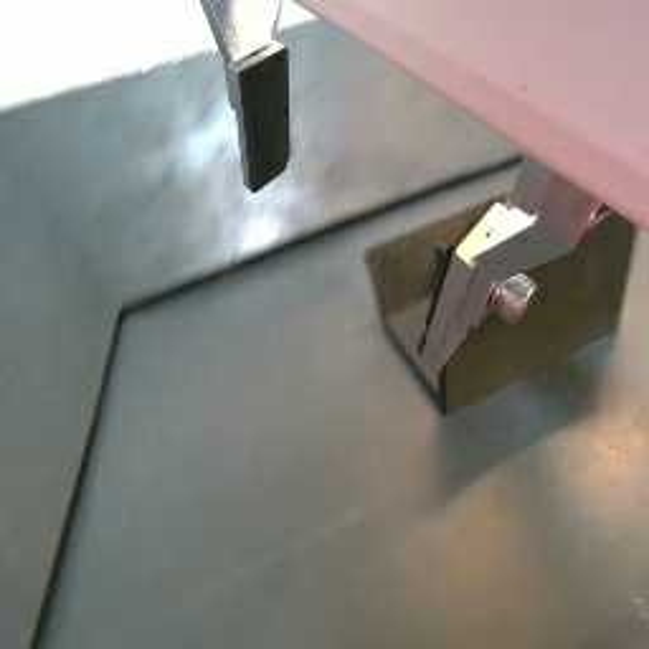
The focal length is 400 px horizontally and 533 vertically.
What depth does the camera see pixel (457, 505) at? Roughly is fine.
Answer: 0.18 m
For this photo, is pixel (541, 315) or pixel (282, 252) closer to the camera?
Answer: pixel (541, 315)
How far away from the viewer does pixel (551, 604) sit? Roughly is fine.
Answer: 0.15 m
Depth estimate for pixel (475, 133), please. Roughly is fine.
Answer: 0.44 m
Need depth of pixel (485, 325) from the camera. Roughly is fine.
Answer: 0.20 m
